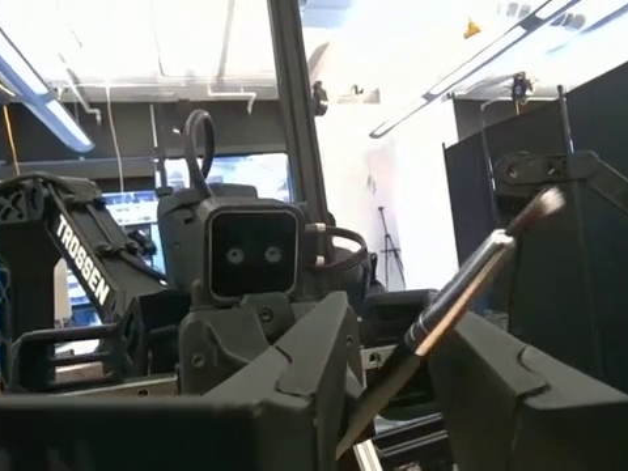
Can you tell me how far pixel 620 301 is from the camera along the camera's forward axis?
1.765 m

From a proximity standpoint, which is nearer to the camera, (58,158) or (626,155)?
(626,155)

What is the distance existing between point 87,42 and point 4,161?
1411 millimetres

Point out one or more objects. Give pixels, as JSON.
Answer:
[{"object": "brush", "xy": [471, 283]}]

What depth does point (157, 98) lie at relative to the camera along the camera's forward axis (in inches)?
174.61

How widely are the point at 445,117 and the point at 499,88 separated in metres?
0.865

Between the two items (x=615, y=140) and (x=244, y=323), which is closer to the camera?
(x=244, y=323)

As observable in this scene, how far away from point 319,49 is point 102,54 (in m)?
1.849

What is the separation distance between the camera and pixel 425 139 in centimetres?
397.6

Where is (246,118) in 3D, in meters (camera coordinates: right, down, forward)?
(-0.702, -1.239, 4.571)

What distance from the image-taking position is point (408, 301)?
212 mm

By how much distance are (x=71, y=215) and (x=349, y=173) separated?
13.311ft

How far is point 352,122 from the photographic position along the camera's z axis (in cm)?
437.5

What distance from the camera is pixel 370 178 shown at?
4.317 meters

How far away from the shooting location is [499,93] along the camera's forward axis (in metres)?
4.294

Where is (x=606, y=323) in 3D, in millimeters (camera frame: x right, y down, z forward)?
(1360, 411, 1845)

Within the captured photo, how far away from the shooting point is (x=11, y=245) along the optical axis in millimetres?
364

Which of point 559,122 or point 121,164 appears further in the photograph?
point 121,164
